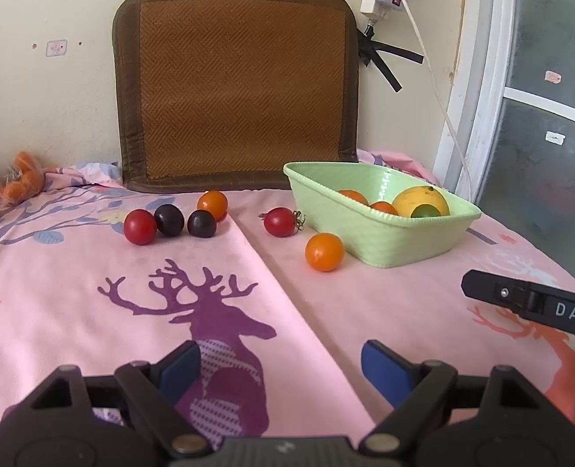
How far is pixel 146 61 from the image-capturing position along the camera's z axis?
1.289 ft

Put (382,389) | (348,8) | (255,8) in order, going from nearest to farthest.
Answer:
1. (382,389)
2. (255,8)
3. (348,8)

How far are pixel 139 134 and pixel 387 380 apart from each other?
0.46 meters

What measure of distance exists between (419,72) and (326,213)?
48.5 cm

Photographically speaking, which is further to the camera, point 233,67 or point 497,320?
point 233,67

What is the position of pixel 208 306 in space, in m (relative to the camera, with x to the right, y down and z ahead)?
(-0.050, 0.045, 0.199)

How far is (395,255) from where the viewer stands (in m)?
0.26

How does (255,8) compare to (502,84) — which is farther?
(502,84)

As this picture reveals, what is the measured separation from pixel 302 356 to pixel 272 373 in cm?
2.1

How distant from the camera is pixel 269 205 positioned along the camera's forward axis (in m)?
0.38

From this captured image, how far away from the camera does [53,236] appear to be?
25.2 cm

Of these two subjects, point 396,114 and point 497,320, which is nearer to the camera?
point 497,320

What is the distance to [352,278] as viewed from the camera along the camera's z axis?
0.823 ft

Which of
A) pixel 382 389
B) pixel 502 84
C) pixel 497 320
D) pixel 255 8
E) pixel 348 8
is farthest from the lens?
pixel 502 84

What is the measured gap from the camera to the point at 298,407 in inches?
5.49

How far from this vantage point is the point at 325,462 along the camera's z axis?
50mm

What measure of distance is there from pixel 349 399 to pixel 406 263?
17.2 cm

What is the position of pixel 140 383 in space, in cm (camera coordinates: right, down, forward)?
(-4.1, 4.1, 7.8)

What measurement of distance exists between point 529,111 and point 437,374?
2.063 ft

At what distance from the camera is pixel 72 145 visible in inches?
16.01

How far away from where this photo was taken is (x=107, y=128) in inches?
16.60

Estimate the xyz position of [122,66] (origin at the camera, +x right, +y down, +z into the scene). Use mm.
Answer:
(-232, -246, 382)

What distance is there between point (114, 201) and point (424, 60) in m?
0.62
